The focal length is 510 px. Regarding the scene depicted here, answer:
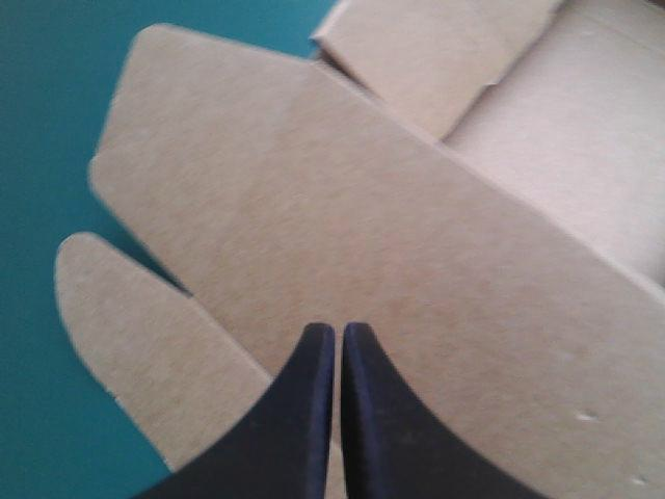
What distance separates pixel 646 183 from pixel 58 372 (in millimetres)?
427

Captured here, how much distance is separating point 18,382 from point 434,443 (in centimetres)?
41.7

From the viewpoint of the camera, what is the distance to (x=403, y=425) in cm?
7.8

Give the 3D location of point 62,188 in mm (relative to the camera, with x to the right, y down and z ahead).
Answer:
(-219, -30, 423)

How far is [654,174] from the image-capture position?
0.324m

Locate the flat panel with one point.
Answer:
(343, 207)

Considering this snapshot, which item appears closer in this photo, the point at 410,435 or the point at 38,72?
the point at 410,435

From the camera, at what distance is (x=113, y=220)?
1.328ft

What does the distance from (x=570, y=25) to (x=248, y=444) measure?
1.232ft

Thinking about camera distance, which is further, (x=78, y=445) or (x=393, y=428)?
(x=78, y=445)

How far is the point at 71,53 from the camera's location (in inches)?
17.97

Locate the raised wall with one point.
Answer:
[436, 53]

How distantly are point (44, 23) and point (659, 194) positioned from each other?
20.28 inches

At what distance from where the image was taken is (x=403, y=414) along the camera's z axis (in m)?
0.081

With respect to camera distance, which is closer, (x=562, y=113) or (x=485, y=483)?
(x=485, y=483)

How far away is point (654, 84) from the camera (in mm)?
335

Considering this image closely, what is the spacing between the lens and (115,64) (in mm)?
440

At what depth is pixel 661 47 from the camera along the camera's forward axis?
1.114 ft

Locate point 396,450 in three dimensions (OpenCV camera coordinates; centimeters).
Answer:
(0.9, 3.1, 7.0)
